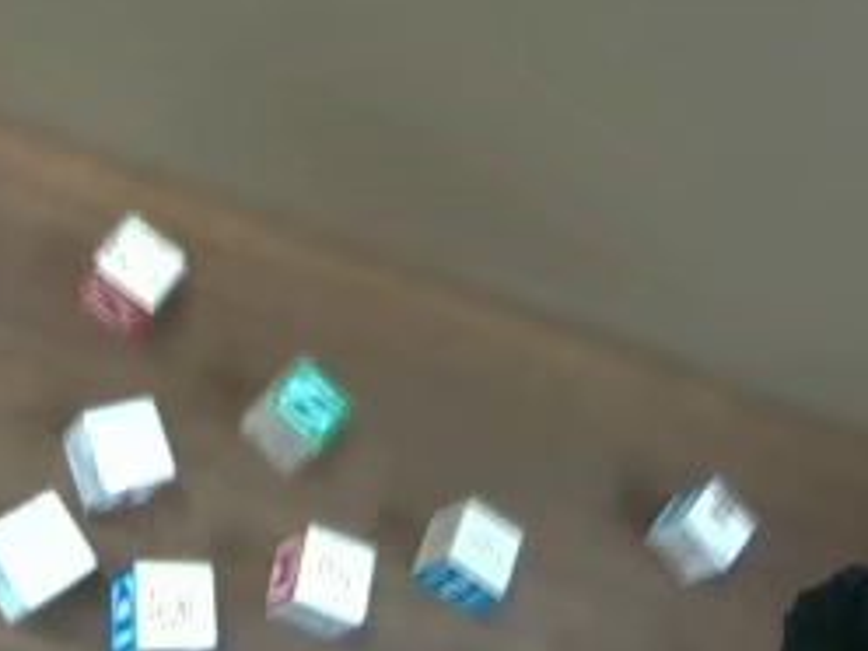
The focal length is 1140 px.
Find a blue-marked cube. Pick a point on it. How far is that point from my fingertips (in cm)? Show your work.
Where the fingertips would meet: pixel (257, 629), depth: about 9.5 cm
Blue-marked cube: pixel (470, 540), depth: about 47.3 cm
Forward = object depth - fingertip depth = 47.3 - 9.5 = 37.8 cm
Right of the fingertips: about 8.5 cm
Down from the fingertips: about 9.7 cm
Total distance = sqrt(forward^2 + right^2 + down^2) = sqrt(37.8^2 + 8.5^2 + 9.7^2) = 39.9 cm
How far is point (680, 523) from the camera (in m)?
0.53
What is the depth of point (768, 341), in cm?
59.9
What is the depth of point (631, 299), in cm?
58.0
